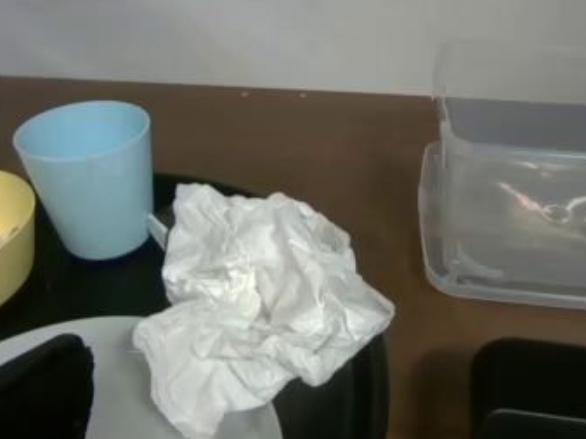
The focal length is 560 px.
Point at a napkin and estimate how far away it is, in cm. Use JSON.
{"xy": [276, 314], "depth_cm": 27.0}
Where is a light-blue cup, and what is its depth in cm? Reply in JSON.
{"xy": [82, 143], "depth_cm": 37.3}
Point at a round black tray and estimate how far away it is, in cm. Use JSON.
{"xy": [333, 415], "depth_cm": 26.5}
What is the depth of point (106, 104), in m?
0.368
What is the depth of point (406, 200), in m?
0.445
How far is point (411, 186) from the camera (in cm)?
46.4
